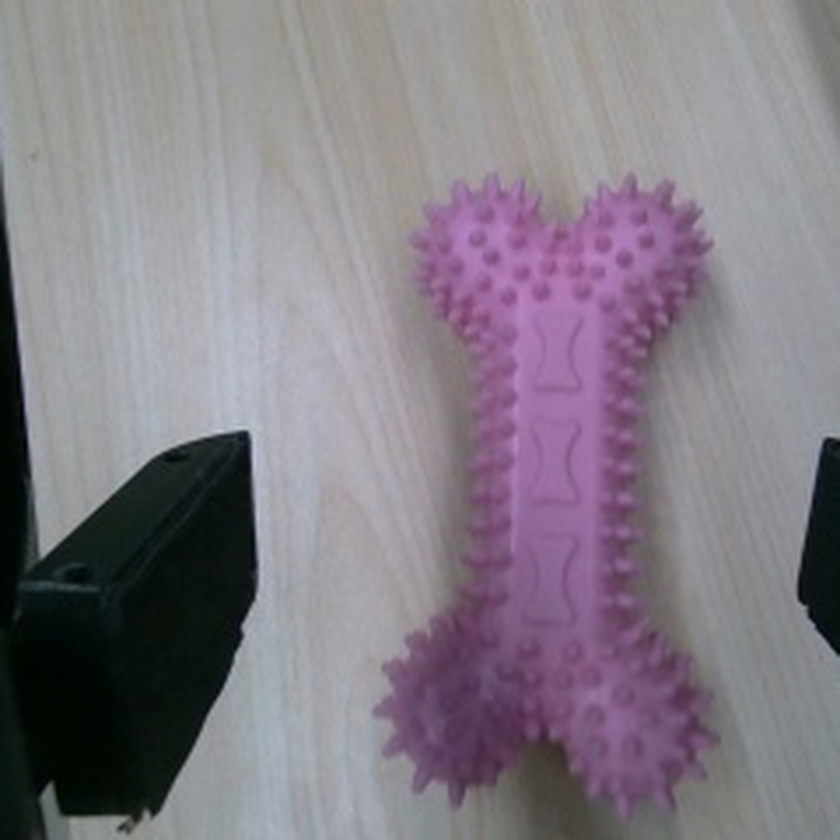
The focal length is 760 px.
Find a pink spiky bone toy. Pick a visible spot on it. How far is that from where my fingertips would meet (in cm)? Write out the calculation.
Where the fingertips would meet: pixel (514, 464), depth ≈ 11.2 cm
Pink spiky bone toy: pixel (544, 659), depth ≈ 13.0 cm
Forward = object depth − fingertip depth = 13.0 − 11.2 = 1.8 cm
Right of the fingertips ≈ 0.7 cm
Down from the fingertips ≈ 3.5 cm
Distance = √(forward² + right² + down²) = √(1.8² + 0.7² + 3.5²) = 4.0 cm
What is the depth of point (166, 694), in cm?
7.2
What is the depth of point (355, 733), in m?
0.156
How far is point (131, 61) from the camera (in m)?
0.196
